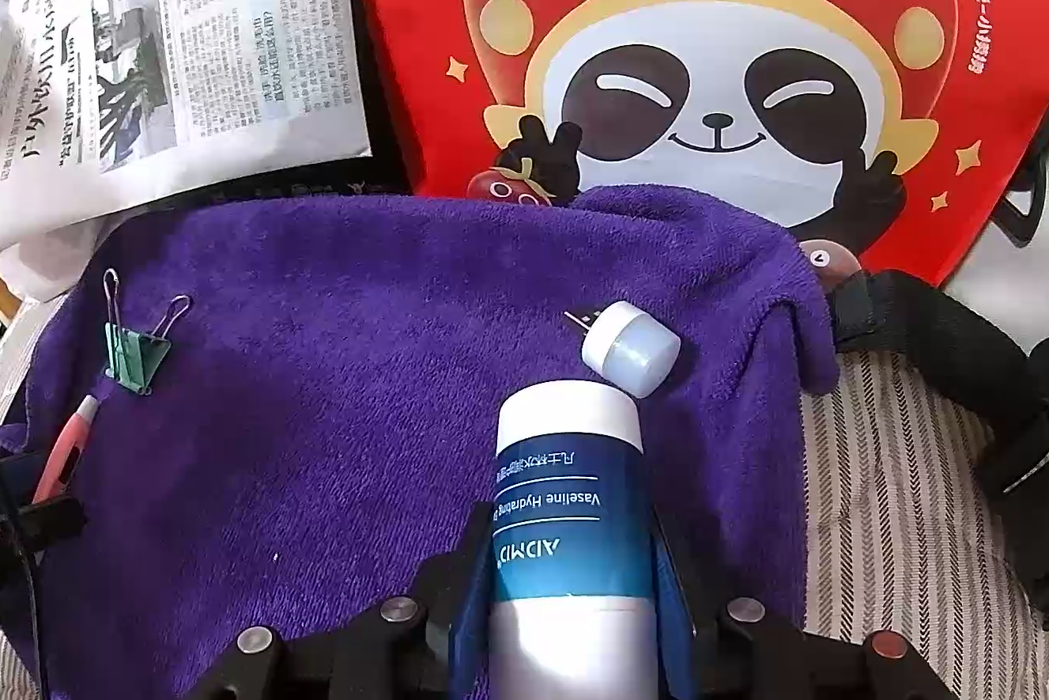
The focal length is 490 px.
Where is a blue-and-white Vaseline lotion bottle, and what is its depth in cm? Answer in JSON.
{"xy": [573, 657], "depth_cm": 8.2}
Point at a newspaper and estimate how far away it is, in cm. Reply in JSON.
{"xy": [222, 89], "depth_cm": 11.9}
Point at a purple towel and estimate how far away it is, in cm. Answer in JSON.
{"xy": [310, 443], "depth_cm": 14.2}
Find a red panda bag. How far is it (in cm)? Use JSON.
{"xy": [832, 47], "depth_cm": 9.5}
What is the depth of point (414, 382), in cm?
15.3
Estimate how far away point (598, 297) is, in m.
0.153
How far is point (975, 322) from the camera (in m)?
0.141
